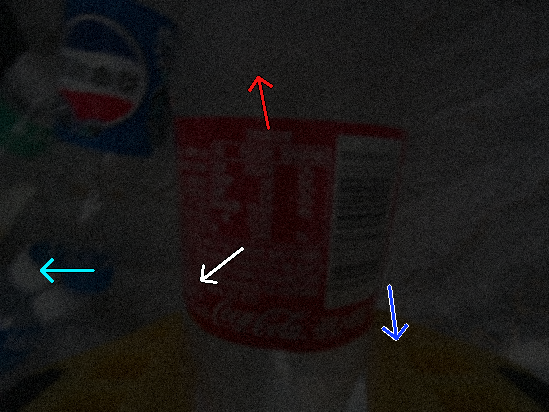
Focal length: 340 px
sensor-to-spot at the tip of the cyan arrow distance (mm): 222
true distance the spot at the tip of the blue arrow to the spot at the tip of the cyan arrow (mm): 236
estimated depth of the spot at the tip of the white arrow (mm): 68
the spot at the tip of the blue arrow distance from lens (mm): 73
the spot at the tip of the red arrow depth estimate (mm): 59
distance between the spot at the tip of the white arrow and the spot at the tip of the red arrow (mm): 41
